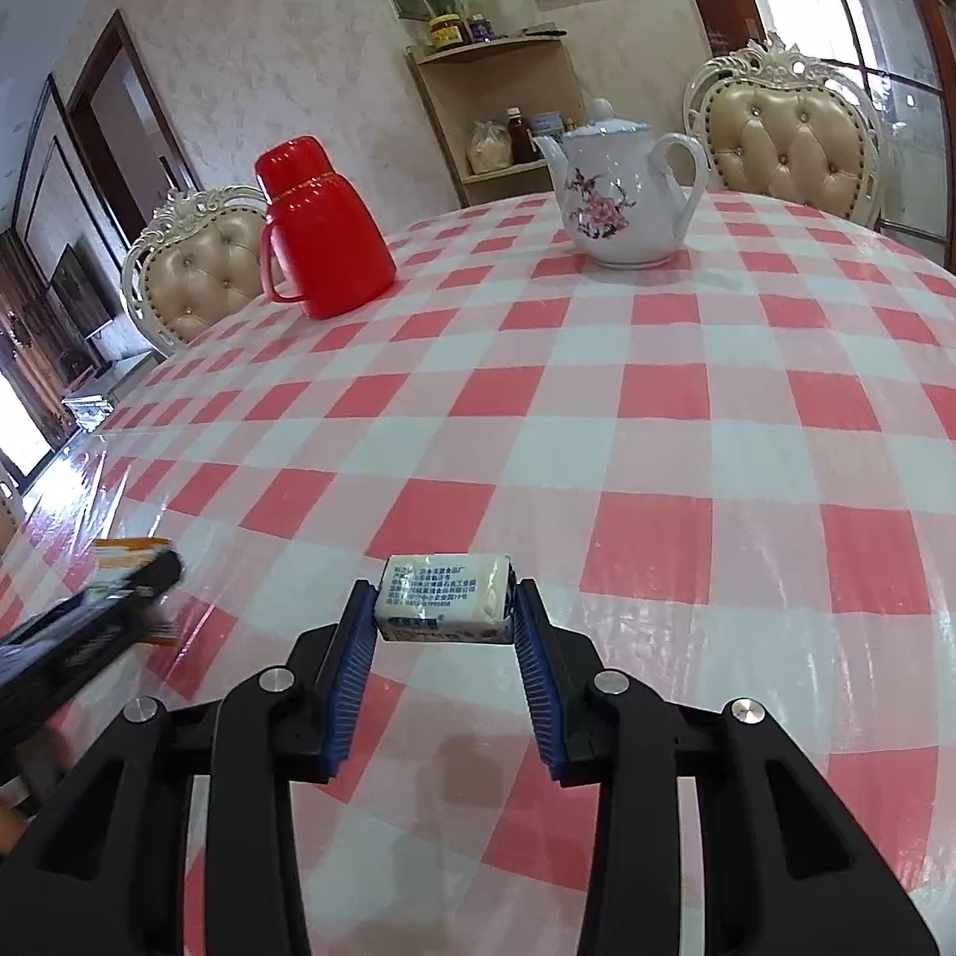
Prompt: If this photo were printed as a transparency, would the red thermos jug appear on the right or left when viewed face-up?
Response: left

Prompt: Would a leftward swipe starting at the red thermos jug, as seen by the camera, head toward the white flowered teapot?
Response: no

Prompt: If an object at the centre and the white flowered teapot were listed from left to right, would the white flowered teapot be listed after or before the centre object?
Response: after

